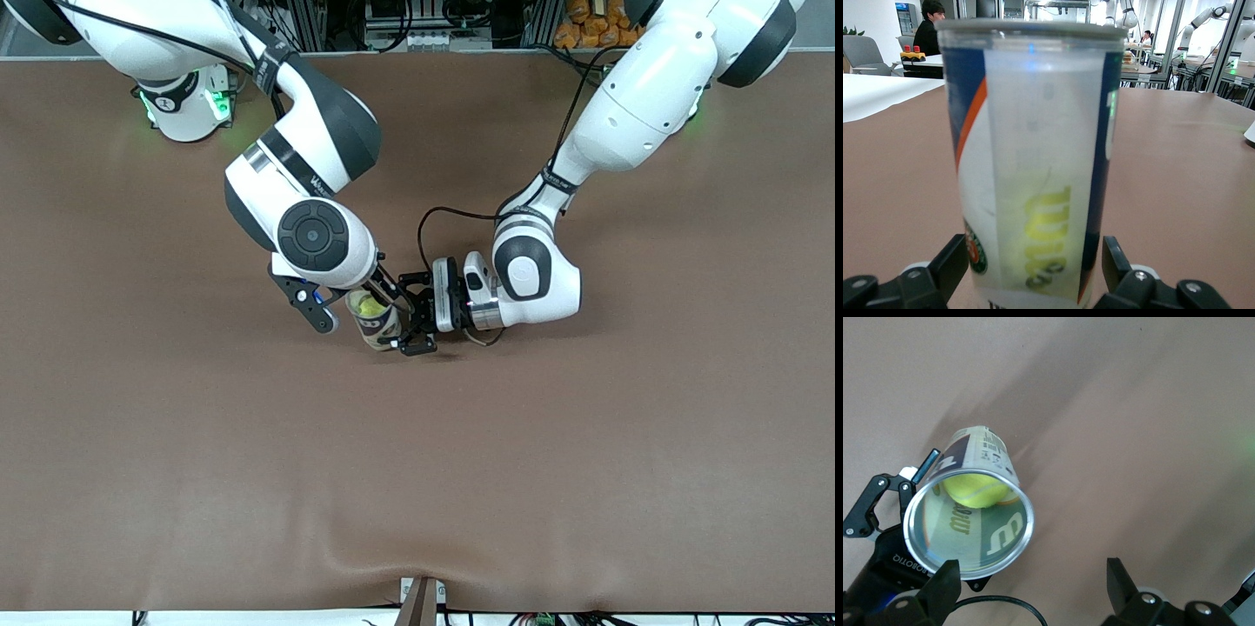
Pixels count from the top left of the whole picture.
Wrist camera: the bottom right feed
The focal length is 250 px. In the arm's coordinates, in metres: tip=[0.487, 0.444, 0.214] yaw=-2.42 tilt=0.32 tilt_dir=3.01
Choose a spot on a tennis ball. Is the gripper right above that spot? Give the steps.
Tennis ball: at (976, 487)
Going straight down, the gripper lands at: (1029, 544)
Offset right in the picture ≈ -0.037 m
Offset up in the picture ≈ 0.030 m
Picture right, in the arm's axes = (cos(yaw), sin(yaw)) = (cos(-2.42), sin(-2.42)) = (-0.751, -0.661)
Picture up, in the arm's axes = (-sin(yaw), cos(yaw)) = (0.661, -0.751)
Move = offset right · picture right + offset up · picture up = -0.037 · (-0.751, -0.661) + 0.030 · (0.661, -0.751) = (0.048, 0.002) m
Target = tip + move = (0.487, 0.444) + (0.048, 0.002) = (0.535, 0.446) m
Distance to move = √(0.048² + 0.002²) = 0.048 m
Lined up (within 0.02 m)? 0.048 ≥ 0.02, so no
